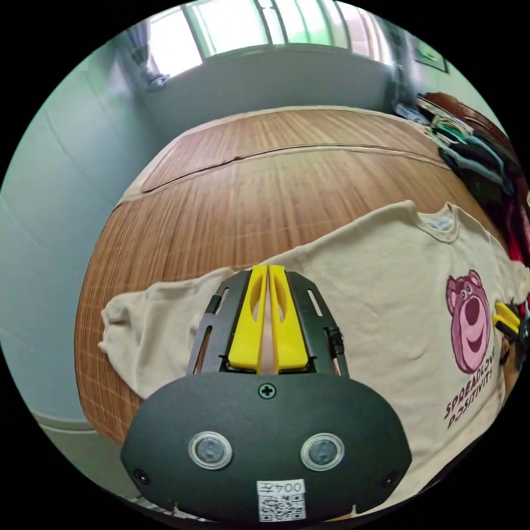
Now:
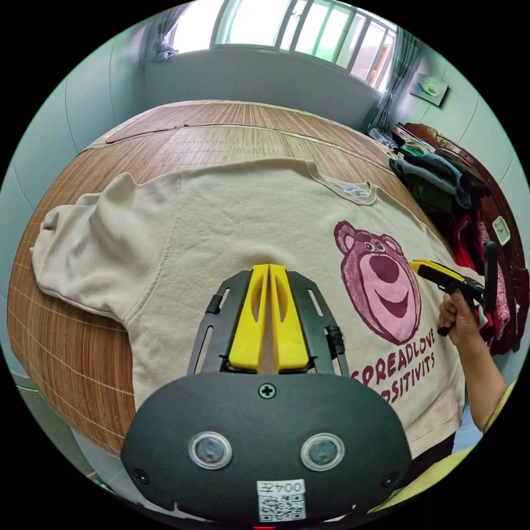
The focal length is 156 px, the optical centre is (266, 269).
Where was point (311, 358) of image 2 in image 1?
on the gripper
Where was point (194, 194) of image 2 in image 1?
[330, 284]
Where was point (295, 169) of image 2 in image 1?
[402, 219]
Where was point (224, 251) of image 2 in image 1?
[381, 350]
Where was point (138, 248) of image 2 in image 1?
hidden
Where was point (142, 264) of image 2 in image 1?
hidden
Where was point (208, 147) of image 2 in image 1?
[293, 192]
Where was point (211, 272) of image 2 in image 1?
[375, 372]
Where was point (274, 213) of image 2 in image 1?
[407, 291]
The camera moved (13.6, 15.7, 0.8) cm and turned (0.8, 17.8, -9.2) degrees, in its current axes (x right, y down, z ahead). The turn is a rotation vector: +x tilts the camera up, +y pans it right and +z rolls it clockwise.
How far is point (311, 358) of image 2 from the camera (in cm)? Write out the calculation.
Match in image 1: it moves with the camera, so can't triangulate
Depth ~ 6.4 cm
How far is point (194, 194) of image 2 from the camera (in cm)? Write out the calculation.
Match in image 1: (330, 284)
Lens distortion: too large to triangulate
Depth ~ 22.4 cm
